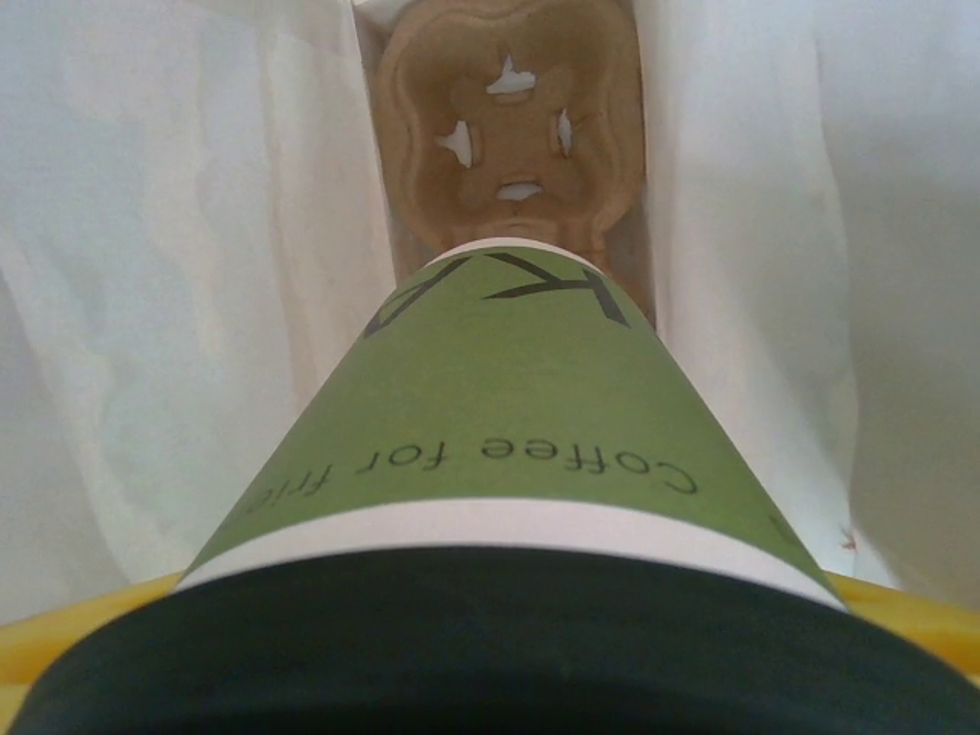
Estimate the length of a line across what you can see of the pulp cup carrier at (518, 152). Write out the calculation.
Real size ~ 11.2 cm
Edge pixels: (380, 152), (643, 152)
Size in pixels = 643 - 380 = 263 px
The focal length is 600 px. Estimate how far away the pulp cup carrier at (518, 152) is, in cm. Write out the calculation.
Distance = focal length * real size / size in pixels = 600 * 11.2 / 263 = 25.6 cm
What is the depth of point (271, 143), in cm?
29.8
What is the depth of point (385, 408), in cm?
8.0
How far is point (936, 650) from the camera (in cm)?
7.0
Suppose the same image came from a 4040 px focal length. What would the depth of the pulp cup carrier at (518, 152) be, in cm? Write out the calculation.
Distance = focal length * real size / size in pixels = 4040 * 11.2 / 263 = 172.0 cm
